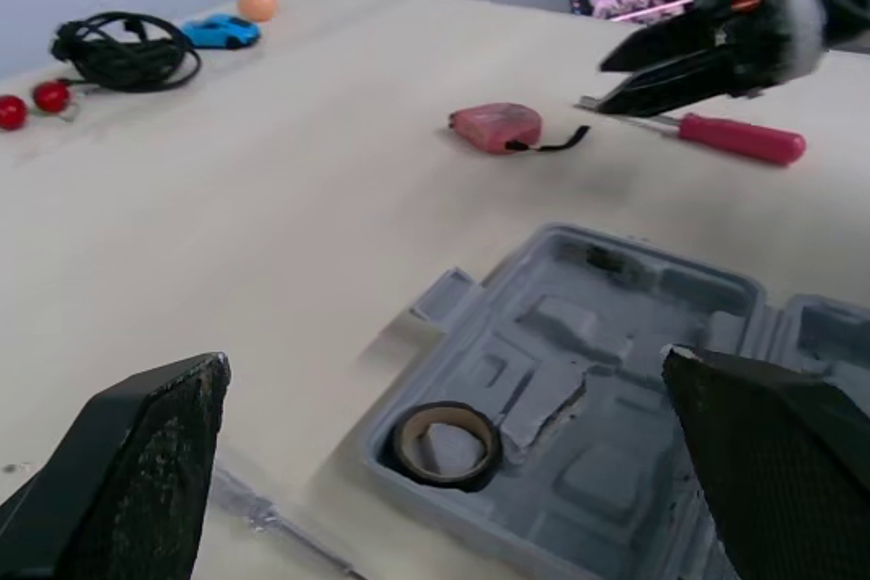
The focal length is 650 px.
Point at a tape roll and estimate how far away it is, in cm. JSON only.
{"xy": [413, 430], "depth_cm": 26.0}
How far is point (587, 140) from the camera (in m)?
0.49
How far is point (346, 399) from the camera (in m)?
0.29
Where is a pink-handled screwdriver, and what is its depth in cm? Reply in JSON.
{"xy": [774, 145], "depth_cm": 44.9}
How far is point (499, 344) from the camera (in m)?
0.30
